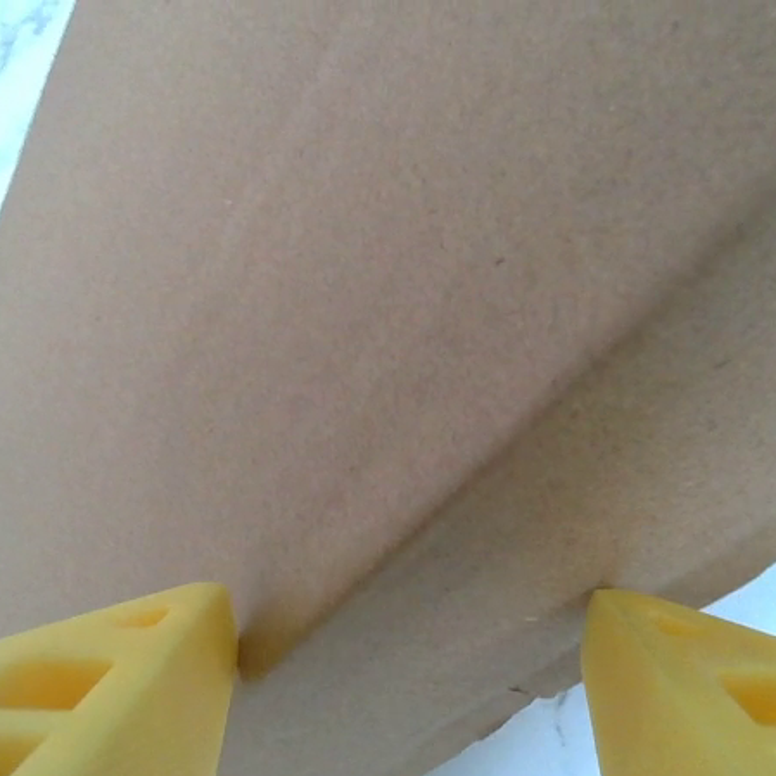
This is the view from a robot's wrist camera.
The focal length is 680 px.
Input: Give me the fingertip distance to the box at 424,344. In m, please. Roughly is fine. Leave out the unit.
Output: 0.04
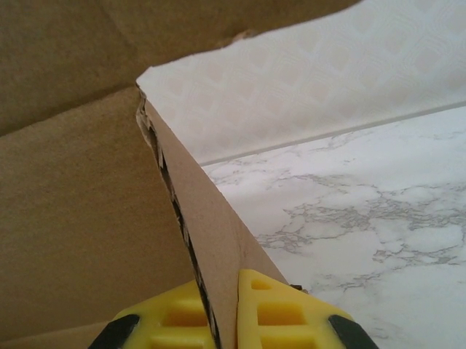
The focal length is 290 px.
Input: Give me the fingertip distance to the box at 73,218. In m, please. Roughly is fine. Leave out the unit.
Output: 0.08
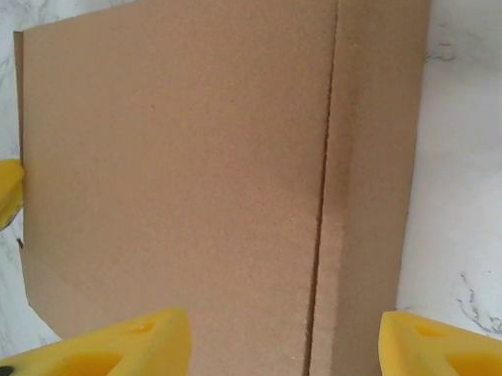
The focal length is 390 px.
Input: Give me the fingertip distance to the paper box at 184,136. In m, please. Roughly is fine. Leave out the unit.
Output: 0.09
